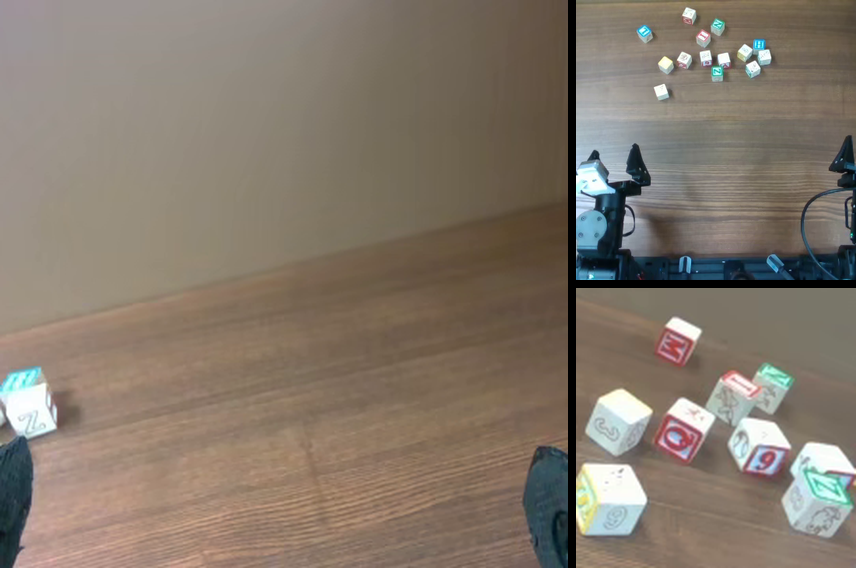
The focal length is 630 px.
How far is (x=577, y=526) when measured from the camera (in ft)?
1.155

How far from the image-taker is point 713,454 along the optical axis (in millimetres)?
477

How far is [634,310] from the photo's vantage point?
2.056ft

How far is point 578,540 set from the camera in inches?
13.55

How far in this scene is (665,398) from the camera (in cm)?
51.6

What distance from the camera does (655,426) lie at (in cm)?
47.3

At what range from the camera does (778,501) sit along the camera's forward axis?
465mm

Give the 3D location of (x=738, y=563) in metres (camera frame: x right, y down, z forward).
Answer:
(0.010, 0.079, 0.391)

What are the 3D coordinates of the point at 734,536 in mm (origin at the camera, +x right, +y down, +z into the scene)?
(9, 67, 410)

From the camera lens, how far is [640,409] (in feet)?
1.394

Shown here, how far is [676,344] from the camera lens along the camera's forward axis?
565 mm
